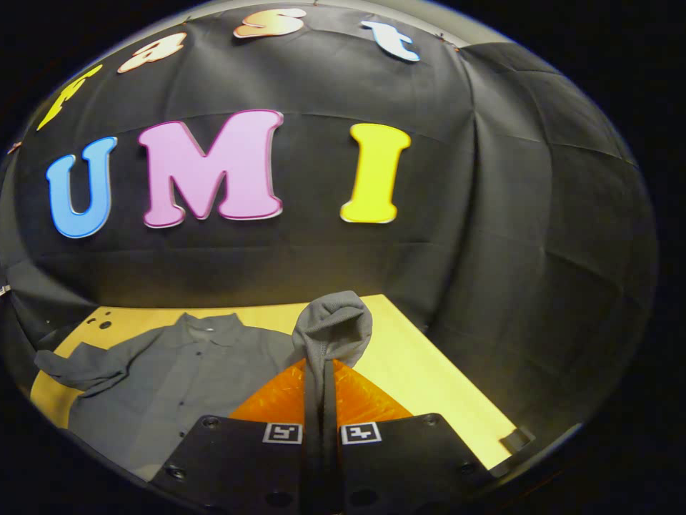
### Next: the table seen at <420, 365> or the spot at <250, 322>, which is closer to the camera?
The table seen at <420, 365> is closer.

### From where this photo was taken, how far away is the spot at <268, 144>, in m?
Looks like 0.440 meters.

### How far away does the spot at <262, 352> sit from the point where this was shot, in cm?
The camera is 44.9 centimeters from the spot at <262, 352>.

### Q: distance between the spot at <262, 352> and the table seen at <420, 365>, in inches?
Best guess: 13.7 inches.

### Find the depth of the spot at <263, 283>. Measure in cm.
That's 61.7 centimeters.

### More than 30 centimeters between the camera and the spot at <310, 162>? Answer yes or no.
Yes

